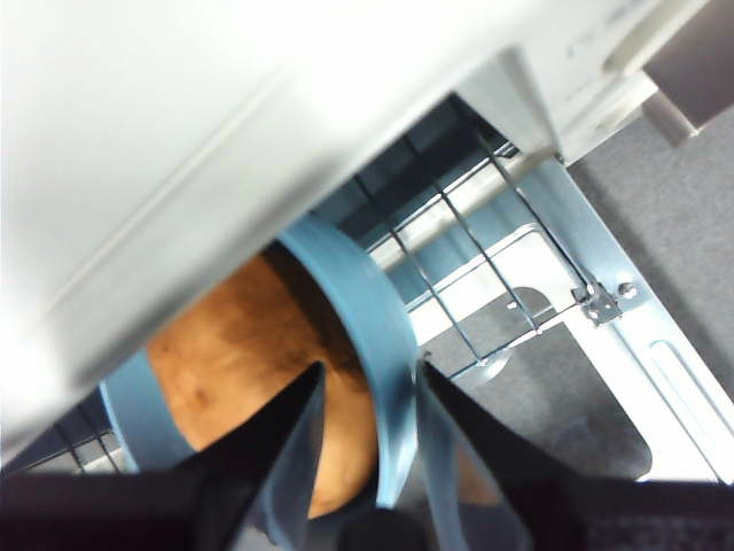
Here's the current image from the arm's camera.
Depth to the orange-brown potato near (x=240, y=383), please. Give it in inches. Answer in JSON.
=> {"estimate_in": 5.6}
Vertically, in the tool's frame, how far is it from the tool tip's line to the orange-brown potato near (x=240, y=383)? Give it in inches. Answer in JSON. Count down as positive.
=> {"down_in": 0.3}
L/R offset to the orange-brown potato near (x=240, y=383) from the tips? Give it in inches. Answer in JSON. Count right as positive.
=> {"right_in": -1.5}
